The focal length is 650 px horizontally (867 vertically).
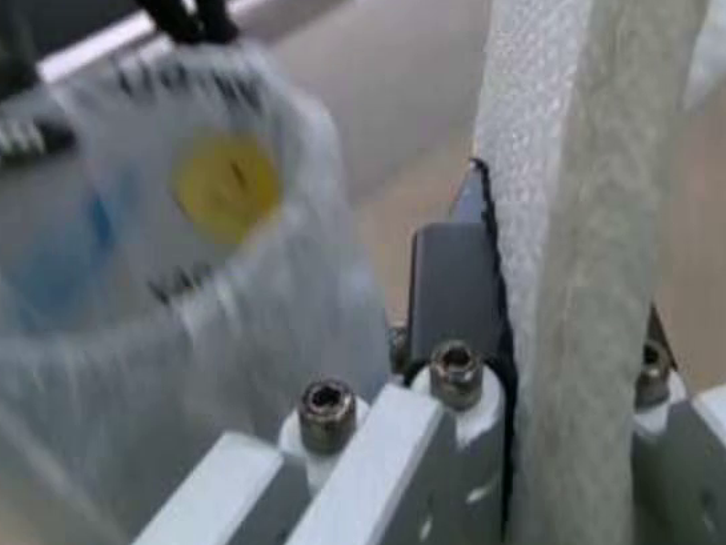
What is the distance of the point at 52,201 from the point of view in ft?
1.457

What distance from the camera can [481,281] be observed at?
0.115 meters

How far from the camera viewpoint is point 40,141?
1.427ft

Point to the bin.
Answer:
[143, 267]

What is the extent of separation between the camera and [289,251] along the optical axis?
0.351m

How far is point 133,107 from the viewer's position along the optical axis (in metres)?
0.464

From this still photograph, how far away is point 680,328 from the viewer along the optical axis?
0.524 metres

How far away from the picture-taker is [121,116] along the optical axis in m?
0.462

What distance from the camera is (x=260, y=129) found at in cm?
46.0
